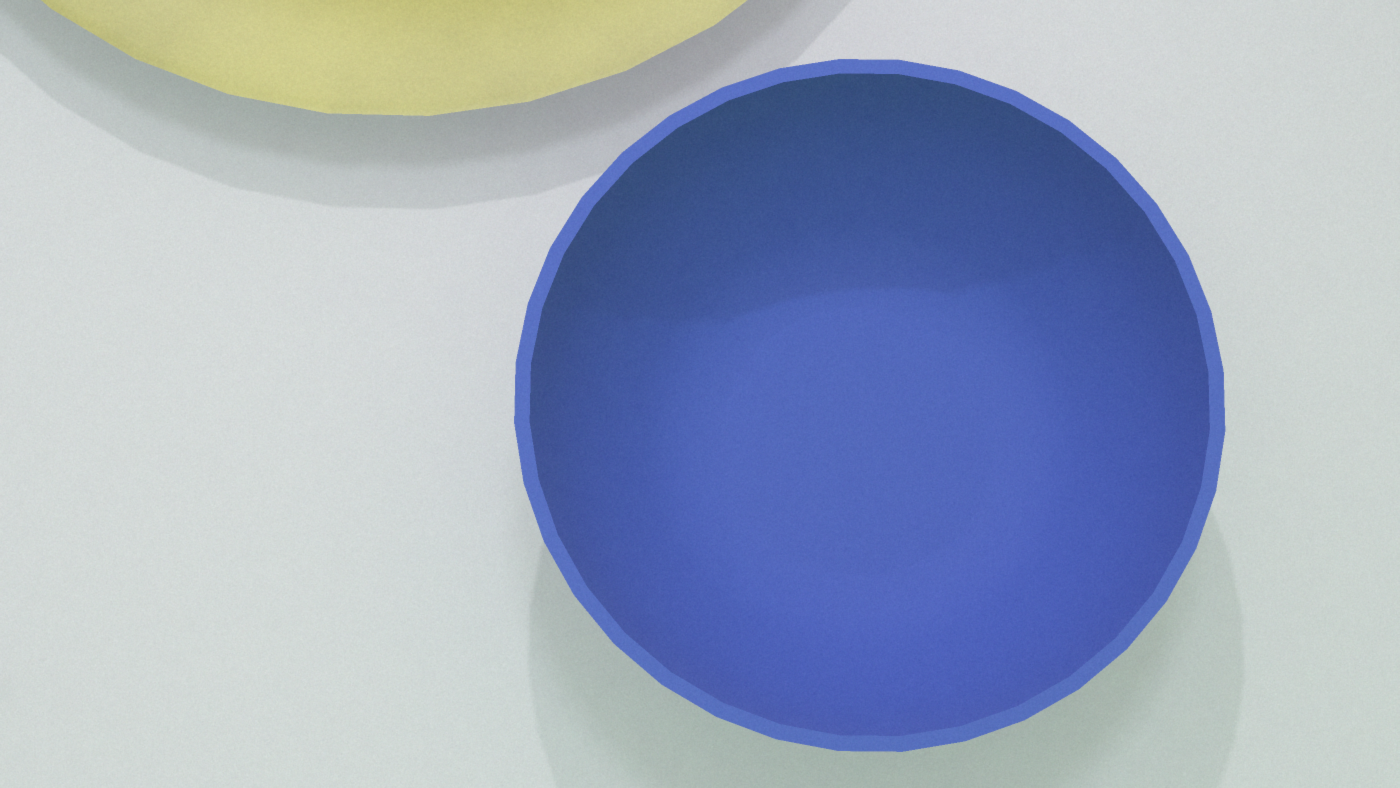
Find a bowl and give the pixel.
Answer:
(869,405)

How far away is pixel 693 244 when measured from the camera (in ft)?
2.12

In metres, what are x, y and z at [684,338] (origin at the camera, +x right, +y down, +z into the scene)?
(-0.003, -0.011, 0.652)

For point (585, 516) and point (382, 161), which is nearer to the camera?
point (585, 516)

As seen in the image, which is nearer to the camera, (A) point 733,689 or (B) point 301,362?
(A) point 733,689

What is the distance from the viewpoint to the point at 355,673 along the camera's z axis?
64.4cm

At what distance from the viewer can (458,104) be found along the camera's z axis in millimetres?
653

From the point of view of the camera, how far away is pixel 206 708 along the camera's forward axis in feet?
2.11

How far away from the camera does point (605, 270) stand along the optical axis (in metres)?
0.63

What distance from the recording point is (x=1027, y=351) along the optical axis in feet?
2.14

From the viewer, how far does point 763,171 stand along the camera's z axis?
64.5cm

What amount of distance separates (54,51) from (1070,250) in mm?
220

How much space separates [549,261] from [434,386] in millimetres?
53

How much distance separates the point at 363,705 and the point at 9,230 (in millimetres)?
126

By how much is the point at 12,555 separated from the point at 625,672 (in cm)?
12.8

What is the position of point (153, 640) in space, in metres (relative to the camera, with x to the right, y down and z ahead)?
(-0.112, 0.050, 0.645)

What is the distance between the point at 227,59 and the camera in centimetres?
65.6
